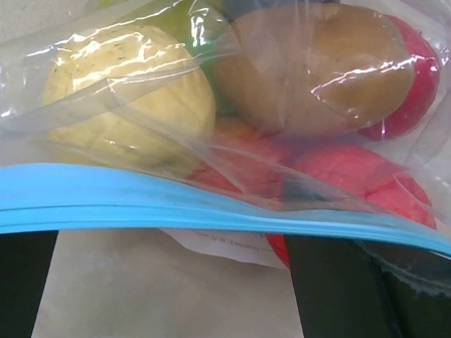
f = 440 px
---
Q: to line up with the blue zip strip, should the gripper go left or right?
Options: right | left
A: left
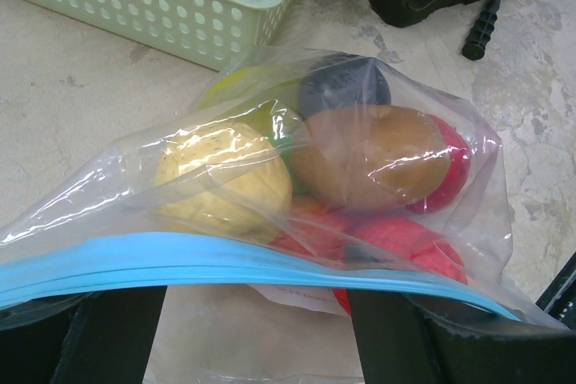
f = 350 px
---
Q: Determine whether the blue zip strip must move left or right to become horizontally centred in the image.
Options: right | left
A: right
